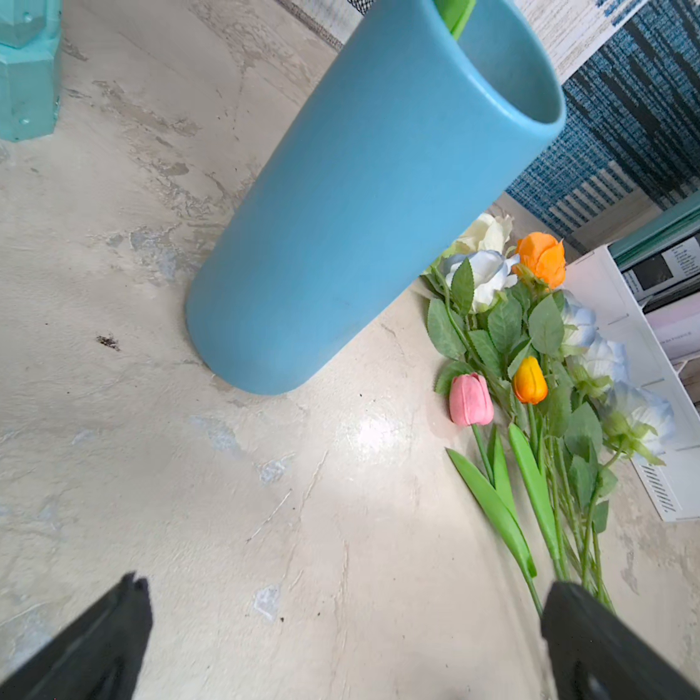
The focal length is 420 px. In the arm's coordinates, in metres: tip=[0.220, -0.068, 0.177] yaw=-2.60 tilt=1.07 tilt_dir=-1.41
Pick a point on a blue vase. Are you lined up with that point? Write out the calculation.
Blue vase: pixel (428, 116)
Going straight down, the gripper lands at: (175, 600)
Offset right in the image ≈ 0.002 m
Offset up in the image ≈ 0.119 m
Image right, in the arm's axes = (cos(yaw), sin(yaw)) = (cos(-2.60), sin(-2.60)) = (-0.857, -0.516)
Image up, in the arm's axes = (-sin(yaw), cos(yaw)) = (0.516, -0.857)
Move = offset right · image right + offset up · image up = 0.002 · (-0.857, -0.516) + 0.119 · (0.516, -0.857) = (0.060, -0.103) m
New position = tip + move = (0.220, -0.068) + (0.060, -0.103) = (0.280, -0.171) m
Length of the move = √(0.060² + (-0.103)²) = 0.119 m
Lined up (within 0.02 m)? 0.119 ≥ 0.02, so no
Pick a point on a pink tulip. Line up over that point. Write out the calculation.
Pink tulip: pixel (469, 386)
Going straight down, the gripper lands at: (175, 600)
Offset right in the image ≈ 0.200 m
Offset up in the image ≈ 0.148 m
Image right, in the arm's axes = (cos(yaw), sin(yaw)) = (cos(-2.60), sin(-2.60)) = (-0.857, -0.516)
Image up, in the arm's axes = (-sin(yaw), cos(yaw)) = (0.516, -0.857)
Move = offset right · image right + offset up · image up = 0.200 · (-0.857, -0.516) + 0.148 · (0.516, -0.857) = (-0.095, -0.230) m
New position = tip + move = (0.220, -0.068) + (-0.095, -0.230) = (0.125, -0.298) m
Length of the move = √((-0.095)² + (-0.230)²) = 0.249 m
Lined up before moving (within 0.02 m)? 0.249 ≥ 0.02, so no
